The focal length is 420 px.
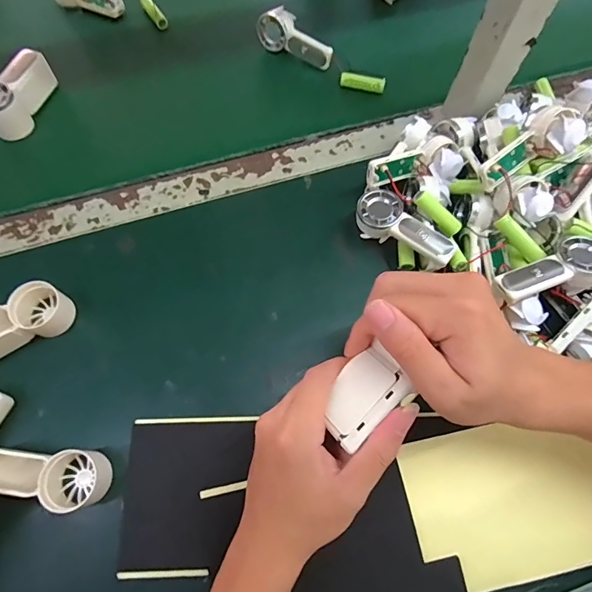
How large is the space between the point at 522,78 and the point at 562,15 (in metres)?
0.171

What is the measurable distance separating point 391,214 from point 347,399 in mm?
183

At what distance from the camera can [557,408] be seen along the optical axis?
24.5 centimetres

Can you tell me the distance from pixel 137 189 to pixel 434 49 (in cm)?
46.4

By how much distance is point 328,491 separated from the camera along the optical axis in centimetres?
24.2

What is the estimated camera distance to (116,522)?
308 mm

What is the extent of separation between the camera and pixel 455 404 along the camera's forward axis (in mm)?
222

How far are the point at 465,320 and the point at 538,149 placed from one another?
219mm

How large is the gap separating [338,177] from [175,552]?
1.153ft

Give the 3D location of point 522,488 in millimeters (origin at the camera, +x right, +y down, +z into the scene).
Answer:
(176, 150, 324)

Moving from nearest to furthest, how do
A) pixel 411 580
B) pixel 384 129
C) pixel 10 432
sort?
pixel 411 580
pixel 10 432
pixel 384 129

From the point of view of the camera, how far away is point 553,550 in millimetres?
310

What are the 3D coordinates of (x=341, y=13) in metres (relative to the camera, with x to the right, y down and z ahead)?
(0.064, -0.394, 0.581)

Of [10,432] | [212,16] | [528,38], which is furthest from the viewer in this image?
[212,16]

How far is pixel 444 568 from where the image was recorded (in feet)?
0.965

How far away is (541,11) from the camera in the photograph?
34.1 cm

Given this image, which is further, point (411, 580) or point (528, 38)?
point (528, 38)

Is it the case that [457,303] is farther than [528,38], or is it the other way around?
[528,38]

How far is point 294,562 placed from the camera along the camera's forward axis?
0.244 m

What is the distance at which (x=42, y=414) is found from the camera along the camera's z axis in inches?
13.26

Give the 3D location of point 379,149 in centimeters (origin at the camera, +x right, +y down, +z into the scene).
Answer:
(8.9, -15.6, 44.2)

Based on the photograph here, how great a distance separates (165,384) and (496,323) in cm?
25.5
